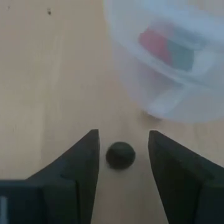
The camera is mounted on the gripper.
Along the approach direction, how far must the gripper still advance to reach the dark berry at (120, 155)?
0.6 cm.
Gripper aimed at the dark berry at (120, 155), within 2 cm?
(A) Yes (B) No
(A)
